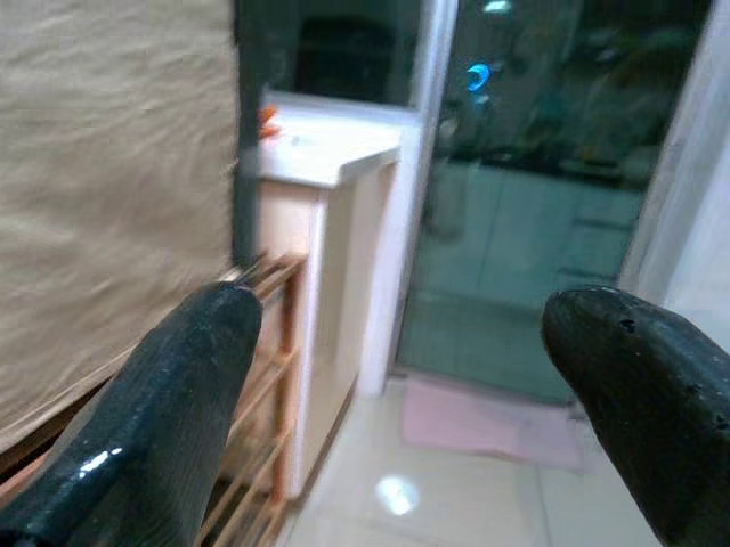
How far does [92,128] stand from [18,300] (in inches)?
4.87

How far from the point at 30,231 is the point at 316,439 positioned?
834 mm

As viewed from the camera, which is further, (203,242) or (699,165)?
(699,165)

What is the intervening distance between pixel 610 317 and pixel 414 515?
3.549 ft

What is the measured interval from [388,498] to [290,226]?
680 mm

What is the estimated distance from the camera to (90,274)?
0.334 m

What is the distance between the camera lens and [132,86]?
0.345m

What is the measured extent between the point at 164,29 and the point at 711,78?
1208mm

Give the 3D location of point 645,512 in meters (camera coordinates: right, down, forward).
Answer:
(0.046, 0.040, 0.074)

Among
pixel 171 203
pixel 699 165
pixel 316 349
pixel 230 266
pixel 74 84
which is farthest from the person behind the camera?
pixel 699 165

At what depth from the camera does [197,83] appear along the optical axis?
423 mm

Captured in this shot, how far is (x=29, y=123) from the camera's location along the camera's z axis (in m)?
0.274

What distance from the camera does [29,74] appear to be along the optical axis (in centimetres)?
26.9

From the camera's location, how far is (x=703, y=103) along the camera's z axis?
107.2cm

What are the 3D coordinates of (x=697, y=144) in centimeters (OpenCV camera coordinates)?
(78.9, -29.0, 107.9)

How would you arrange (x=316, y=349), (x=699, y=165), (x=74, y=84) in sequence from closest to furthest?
1. (x=74, y=84)
2. (x=316, y=349)
3. (x=699, y=165)

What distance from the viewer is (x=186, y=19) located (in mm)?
394

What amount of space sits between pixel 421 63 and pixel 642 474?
4.027 feet

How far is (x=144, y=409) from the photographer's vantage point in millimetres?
59

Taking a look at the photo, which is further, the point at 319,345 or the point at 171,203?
the point at 319,345

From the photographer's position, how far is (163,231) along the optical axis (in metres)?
0.409

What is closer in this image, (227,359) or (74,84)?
(227,359)

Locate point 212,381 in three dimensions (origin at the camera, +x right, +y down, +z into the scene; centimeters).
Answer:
(-2.4, 1.8, 7.4)
